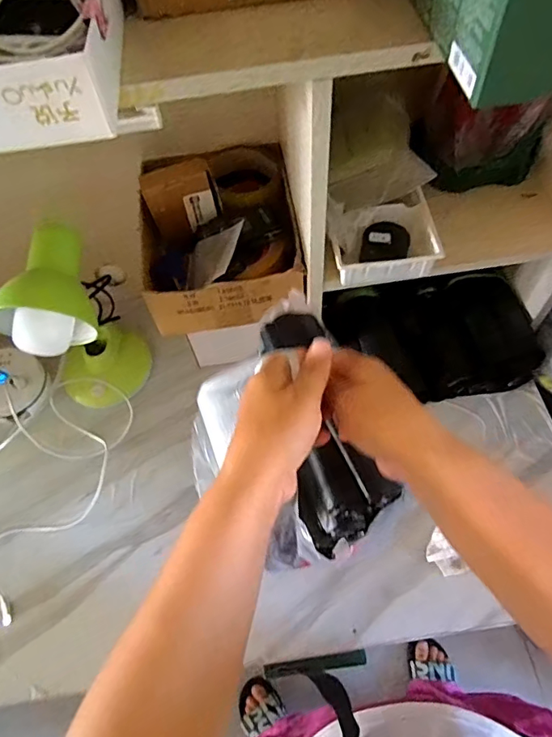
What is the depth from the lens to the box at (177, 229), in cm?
59.8
